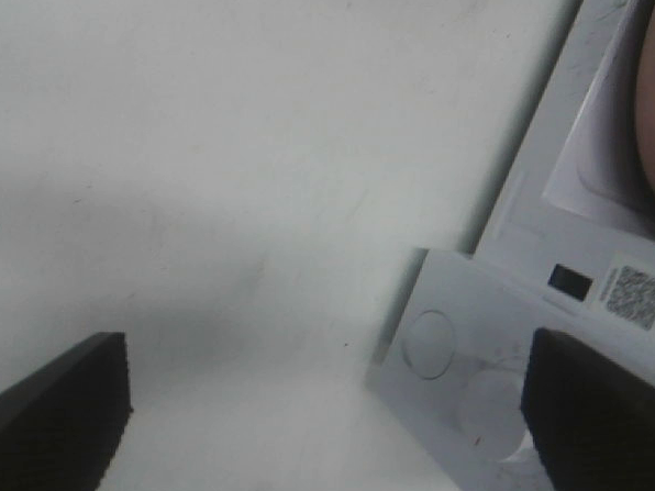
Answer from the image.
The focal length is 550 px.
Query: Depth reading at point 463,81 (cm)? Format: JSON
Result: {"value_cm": 30.4}
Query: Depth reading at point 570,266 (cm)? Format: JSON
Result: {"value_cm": 24.2}
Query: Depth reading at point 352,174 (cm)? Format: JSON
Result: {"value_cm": 29.1}
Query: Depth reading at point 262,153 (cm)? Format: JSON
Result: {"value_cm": 26.4}
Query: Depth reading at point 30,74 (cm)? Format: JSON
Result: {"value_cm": 21.1}
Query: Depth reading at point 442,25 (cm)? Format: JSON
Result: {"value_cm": 28.6}
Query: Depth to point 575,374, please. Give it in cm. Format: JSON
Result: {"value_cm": 10.1}
